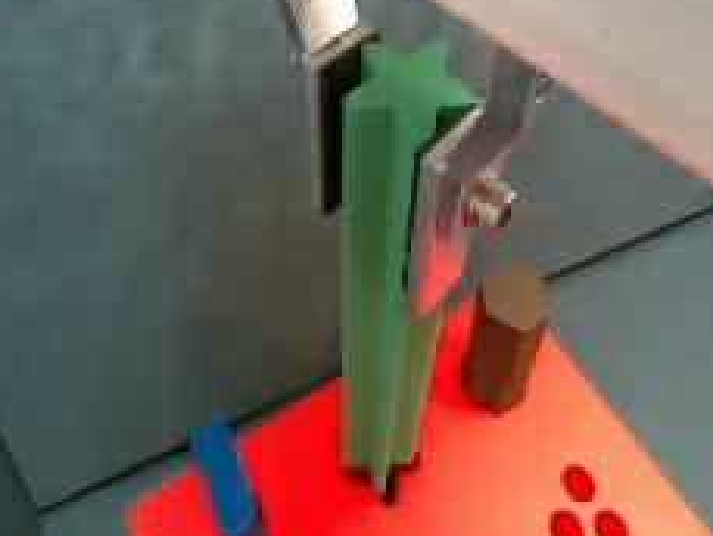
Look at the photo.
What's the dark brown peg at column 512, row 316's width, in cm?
about 3 cm
